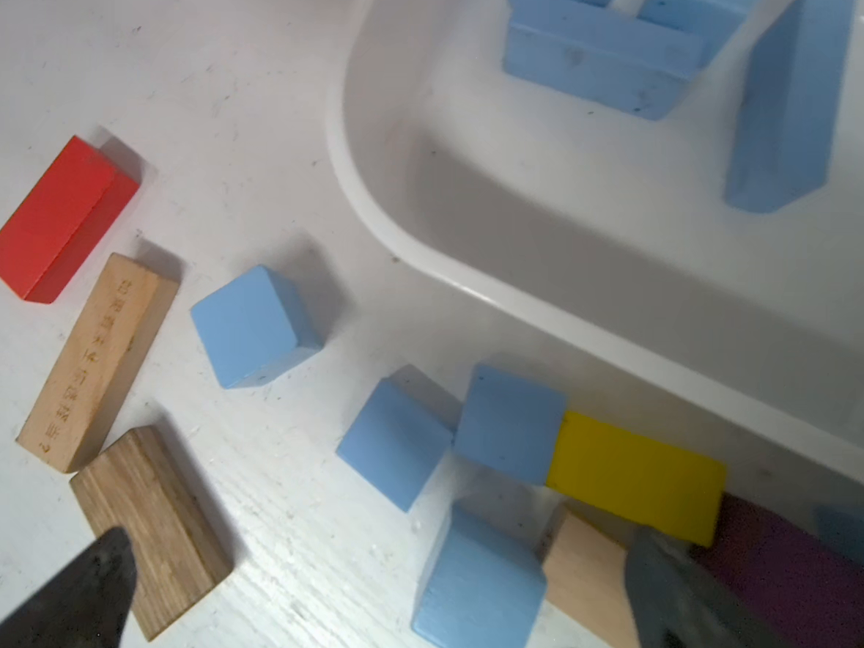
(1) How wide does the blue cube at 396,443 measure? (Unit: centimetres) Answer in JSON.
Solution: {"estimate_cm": 3.0}
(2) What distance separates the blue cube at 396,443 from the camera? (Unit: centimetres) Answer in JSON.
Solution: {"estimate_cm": 16.4}
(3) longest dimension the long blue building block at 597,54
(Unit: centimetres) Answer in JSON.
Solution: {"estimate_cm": 5.9}
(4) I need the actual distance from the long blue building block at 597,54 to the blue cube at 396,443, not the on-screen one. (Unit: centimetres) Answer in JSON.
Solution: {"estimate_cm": 13.7}
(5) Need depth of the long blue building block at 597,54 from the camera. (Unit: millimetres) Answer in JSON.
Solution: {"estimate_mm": 163}
